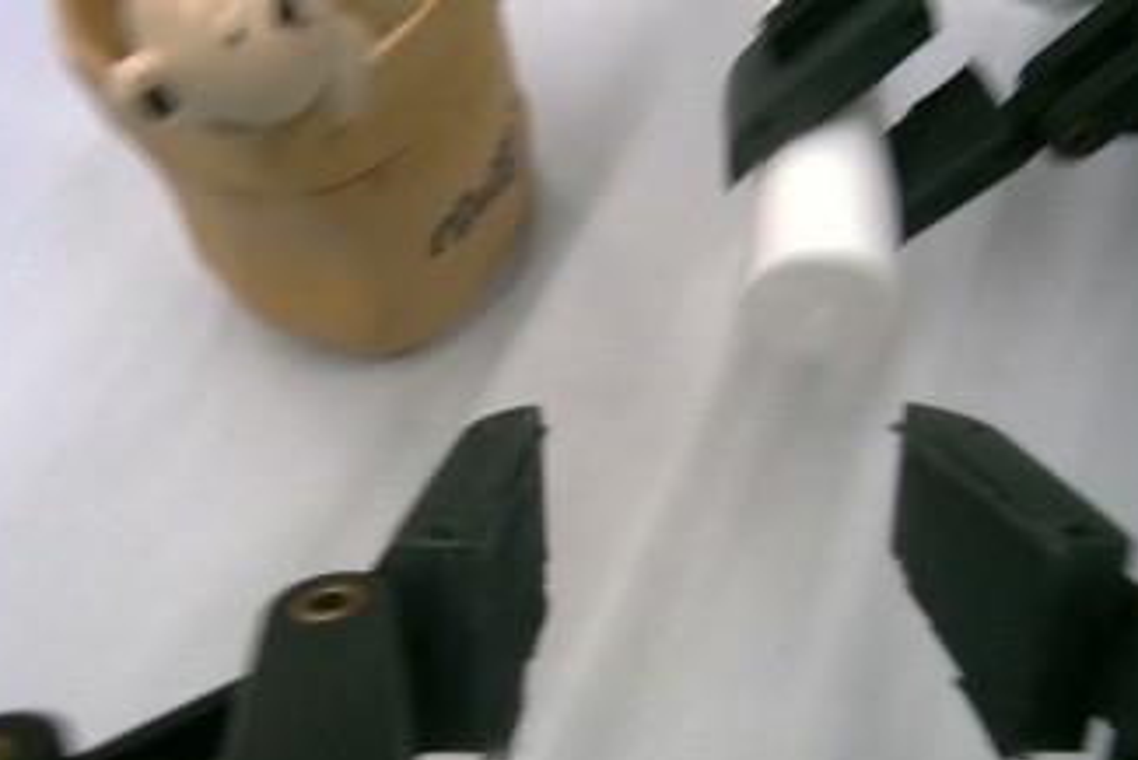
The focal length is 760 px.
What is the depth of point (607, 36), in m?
0.227
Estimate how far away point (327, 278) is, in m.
0.155
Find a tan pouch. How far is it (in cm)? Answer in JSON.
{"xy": [355, 218], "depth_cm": 14.3}
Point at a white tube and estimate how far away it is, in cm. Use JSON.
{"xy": [824, 281], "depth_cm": 11.8}
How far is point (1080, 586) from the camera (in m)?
0.061
